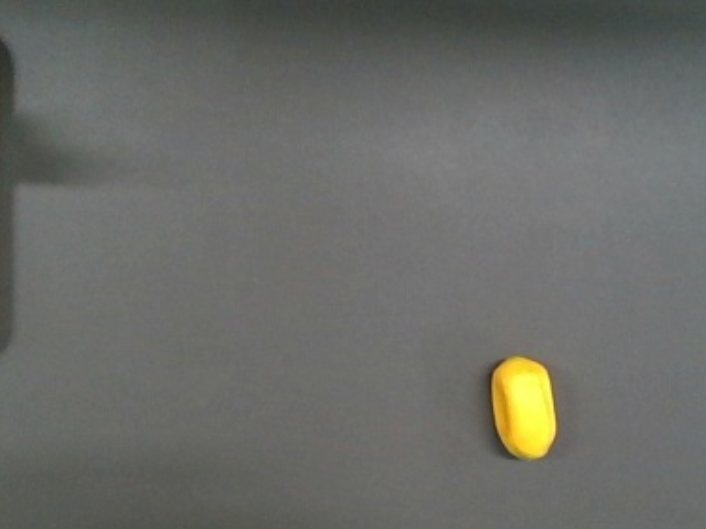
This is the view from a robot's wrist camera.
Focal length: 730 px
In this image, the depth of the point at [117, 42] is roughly 58 centimeters.
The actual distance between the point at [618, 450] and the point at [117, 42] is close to 52 centimeters.
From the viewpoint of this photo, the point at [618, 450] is 59 centimeters away.
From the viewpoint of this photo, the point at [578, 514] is 59 centimeters away.
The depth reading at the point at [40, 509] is 59 centimeters.
